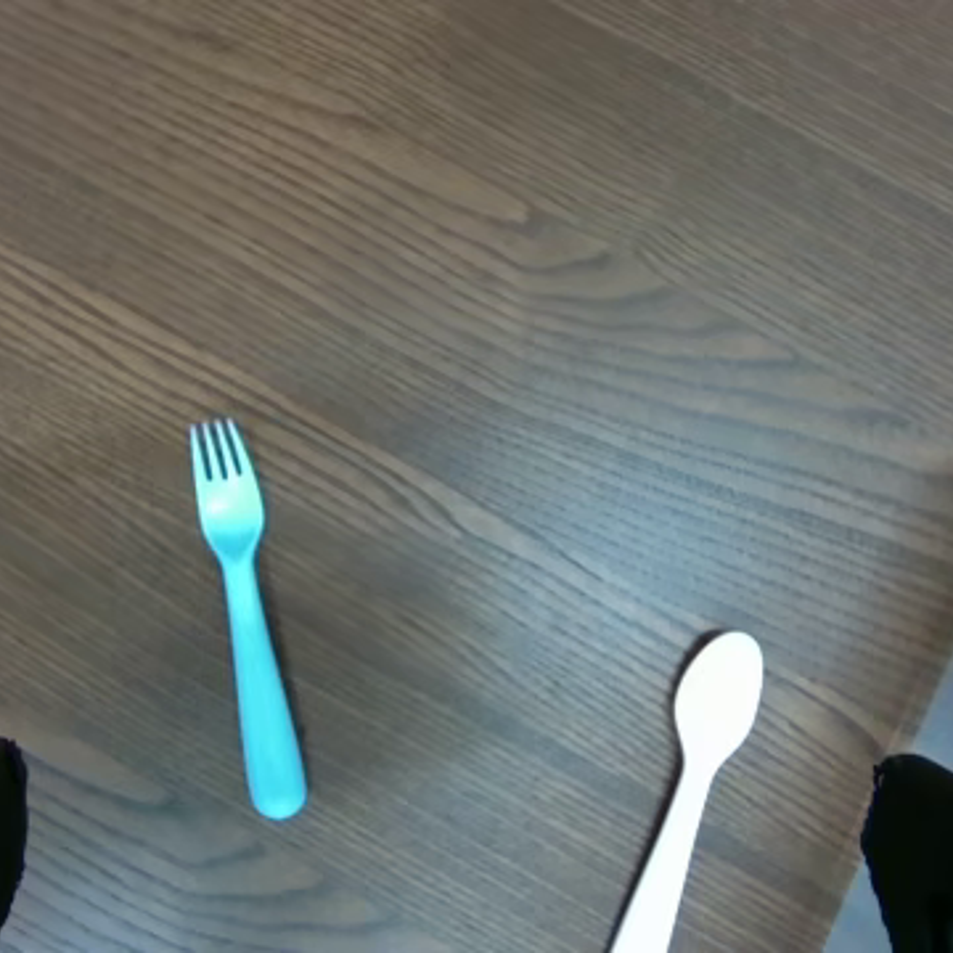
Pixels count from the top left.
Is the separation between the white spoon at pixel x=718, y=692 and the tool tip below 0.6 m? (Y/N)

Y.

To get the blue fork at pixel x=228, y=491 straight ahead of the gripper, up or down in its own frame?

Down.

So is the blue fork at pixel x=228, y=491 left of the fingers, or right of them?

Left.

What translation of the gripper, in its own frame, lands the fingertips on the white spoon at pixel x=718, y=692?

107 mm right, then 158 mm down, then 203 mm forward.

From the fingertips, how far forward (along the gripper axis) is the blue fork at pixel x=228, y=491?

Approximately 235 mm.

